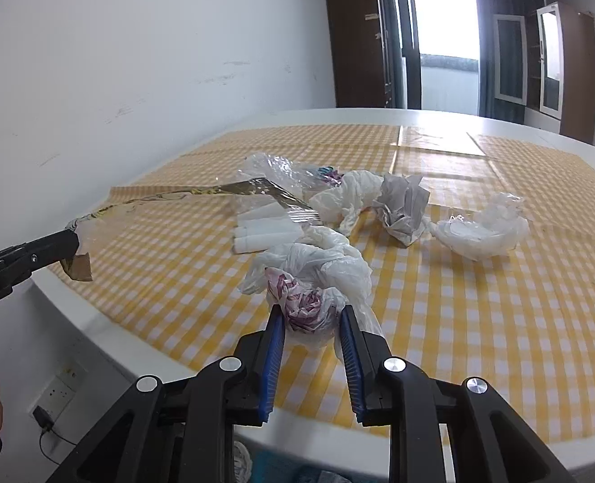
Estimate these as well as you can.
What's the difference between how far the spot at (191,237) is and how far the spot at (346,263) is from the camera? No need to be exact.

20 cm.

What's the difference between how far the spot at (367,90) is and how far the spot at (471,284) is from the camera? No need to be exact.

194 cm.

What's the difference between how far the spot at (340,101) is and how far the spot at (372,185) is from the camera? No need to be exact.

201 cm.

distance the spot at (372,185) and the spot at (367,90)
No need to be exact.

231 cm.

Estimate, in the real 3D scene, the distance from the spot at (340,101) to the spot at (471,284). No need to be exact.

250 cm.

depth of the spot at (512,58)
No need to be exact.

183 cm.

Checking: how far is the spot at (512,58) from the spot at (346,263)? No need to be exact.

355 cm.

